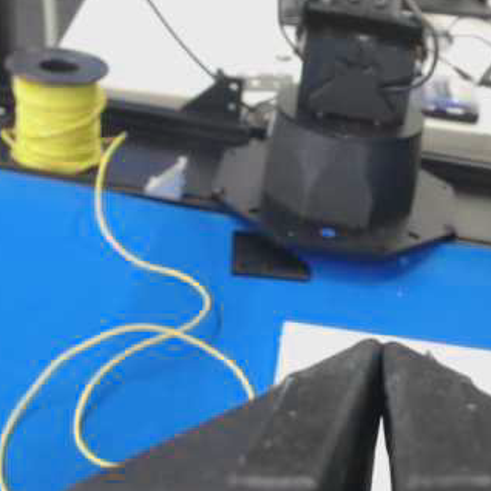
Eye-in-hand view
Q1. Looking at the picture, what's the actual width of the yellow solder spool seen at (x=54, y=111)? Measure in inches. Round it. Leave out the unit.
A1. 3

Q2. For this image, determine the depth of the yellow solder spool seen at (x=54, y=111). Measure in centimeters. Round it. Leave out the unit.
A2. 79

